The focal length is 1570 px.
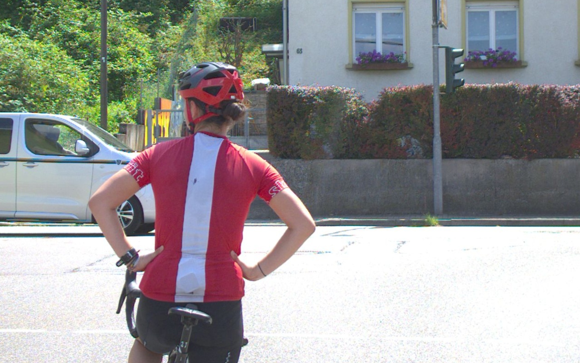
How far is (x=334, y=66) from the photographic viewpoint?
35752mm

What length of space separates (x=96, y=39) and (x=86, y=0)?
1.81m

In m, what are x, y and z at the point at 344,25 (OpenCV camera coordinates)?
(1.22, -3.50, 35.72)

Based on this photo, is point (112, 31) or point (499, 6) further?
point (112, 31)

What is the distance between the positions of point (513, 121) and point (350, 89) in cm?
315

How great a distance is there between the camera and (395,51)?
35926mm

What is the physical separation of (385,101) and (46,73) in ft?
26.0

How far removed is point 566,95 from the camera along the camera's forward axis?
30.1 m

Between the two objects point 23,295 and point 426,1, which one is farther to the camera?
point 426,1

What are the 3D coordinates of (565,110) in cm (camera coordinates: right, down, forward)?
(527, -134, 3020)

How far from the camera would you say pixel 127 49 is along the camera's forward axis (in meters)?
48.1

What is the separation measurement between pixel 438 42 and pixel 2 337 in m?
25.2

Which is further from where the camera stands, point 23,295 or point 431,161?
point 431,161

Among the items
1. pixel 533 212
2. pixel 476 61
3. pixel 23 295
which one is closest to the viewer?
pixel 23 295

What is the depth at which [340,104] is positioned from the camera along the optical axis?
30.4 metres

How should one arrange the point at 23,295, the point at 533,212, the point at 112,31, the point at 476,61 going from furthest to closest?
the point at 112,31, the point at 476,61, the point at 533,212, the point at 23,295

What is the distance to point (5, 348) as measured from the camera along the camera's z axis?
10781mm

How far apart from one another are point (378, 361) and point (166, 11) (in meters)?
45.0

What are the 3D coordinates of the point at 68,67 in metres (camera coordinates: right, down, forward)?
(-5.44, -2.76, 38.42)

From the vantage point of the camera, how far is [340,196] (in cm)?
3049

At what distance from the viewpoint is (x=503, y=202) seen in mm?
30168

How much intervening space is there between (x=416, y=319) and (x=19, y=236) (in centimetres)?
1190

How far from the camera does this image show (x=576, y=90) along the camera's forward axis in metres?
30.2
